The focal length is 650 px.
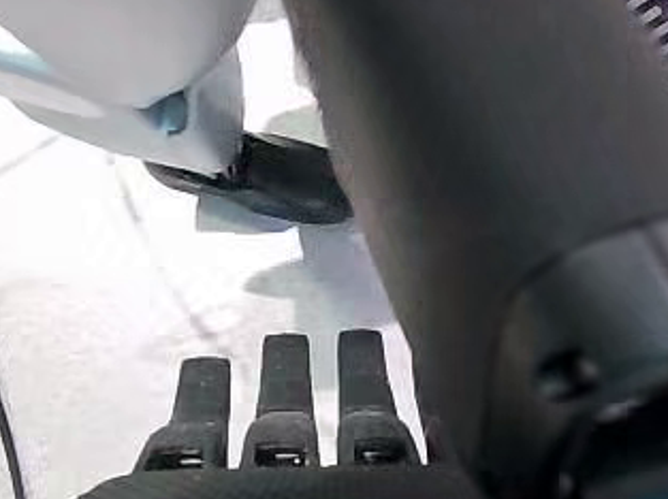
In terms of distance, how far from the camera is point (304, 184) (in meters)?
0.56

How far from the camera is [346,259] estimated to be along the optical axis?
57.9 cm

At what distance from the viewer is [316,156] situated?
1.853 feet

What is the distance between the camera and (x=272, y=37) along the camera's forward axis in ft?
1.90

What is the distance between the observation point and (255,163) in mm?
558
